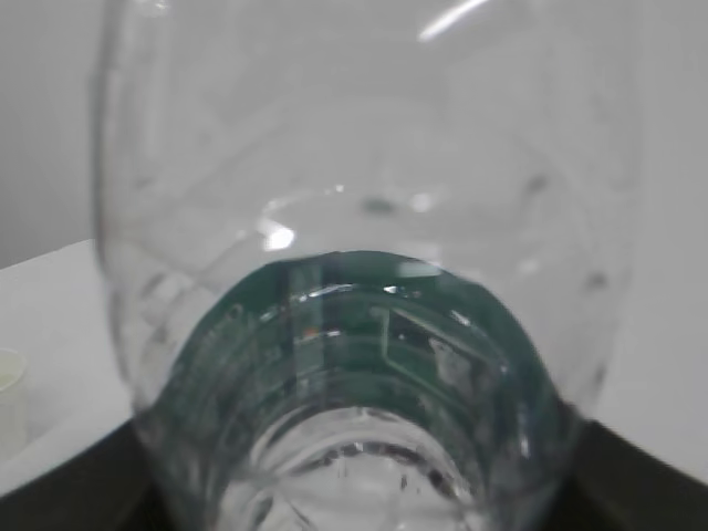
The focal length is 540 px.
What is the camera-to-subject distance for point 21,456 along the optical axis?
1.663 feet

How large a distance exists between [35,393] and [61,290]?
0.700ft

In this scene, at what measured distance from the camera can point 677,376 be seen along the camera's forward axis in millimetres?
449

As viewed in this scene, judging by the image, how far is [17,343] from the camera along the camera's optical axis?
0.654 meters

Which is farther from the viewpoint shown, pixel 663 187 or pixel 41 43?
pixel 41 43

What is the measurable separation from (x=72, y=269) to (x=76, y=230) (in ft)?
0.202

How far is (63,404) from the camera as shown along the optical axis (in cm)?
57.5

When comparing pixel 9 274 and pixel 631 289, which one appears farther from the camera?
pixel 9 274

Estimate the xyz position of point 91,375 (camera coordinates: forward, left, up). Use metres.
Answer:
(0.617, 0.300, -0.145)

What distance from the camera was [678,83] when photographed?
0.370 meters

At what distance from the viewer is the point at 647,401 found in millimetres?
470

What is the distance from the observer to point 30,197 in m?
0.848

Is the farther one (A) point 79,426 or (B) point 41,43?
(B) point 41,43

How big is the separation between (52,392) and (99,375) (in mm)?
48

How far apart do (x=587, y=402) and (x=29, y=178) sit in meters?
0.818

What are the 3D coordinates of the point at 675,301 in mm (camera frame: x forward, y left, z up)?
(427, -248, -42)

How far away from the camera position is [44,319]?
2.301 ft

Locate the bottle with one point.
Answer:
[365, 277]
